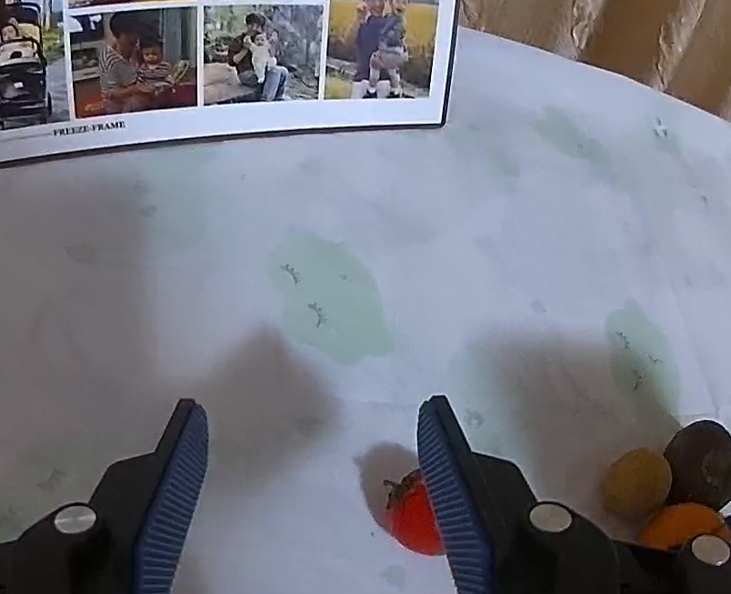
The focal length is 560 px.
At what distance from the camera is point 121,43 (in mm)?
224

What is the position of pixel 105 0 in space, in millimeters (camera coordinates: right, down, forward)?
(-117, -136, 209)

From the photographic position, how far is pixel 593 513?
0.613 ft

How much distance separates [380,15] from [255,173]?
110mm

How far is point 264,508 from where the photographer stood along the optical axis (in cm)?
16.4

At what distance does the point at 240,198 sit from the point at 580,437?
0.181m

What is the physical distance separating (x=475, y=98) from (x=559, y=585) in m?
0.348

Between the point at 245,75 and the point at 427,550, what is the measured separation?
229 millimetres

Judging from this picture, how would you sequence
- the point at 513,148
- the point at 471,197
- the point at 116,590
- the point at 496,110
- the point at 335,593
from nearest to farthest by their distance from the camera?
the point at 116,590 < the point at 335,593 < the point at 471,197 < the point at 513,148 < the point at 496,110

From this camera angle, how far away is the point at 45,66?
213mm

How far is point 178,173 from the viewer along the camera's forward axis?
253mm

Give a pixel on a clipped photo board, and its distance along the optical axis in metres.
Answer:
[183, 15], 0.230 metres

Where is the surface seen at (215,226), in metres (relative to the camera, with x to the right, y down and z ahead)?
(-0.065, -0.031, 0.235)

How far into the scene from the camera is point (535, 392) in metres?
0.217

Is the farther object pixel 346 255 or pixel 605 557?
pixel 346 255

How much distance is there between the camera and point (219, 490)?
16.4 centimetres

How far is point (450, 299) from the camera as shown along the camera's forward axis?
0.784 feet

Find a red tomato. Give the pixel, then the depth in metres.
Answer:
(410, 519), 0.159 metres

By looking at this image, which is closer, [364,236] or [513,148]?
[364,236]
